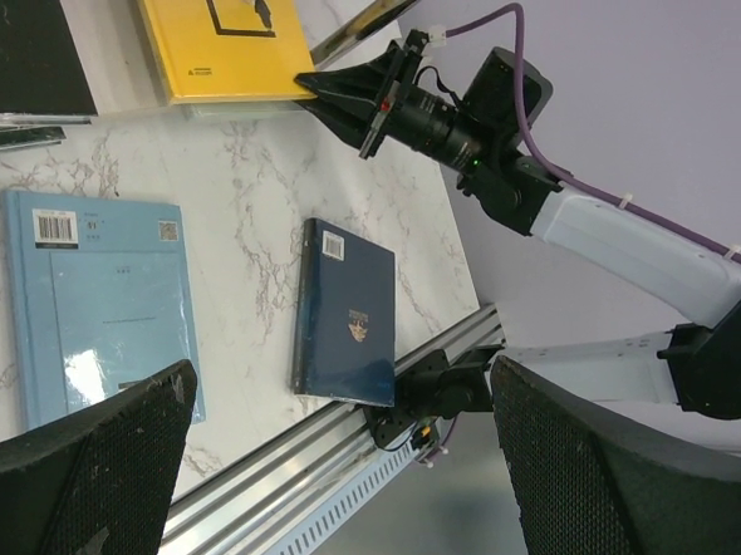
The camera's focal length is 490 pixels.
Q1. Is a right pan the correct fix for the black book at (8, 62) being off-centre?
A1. no

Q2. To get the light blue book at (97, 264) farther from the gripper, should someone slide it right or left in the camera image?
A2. left

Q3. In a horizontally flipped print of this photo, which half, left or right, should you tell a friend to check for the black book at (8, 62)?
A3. right

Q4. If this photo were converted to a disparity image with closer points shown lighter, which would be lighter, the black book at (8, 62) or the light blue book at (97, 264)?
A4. the black book

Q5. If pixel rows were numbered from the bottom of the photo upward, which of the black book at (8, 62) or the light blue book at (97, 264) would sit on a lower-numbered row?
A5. the light blue book

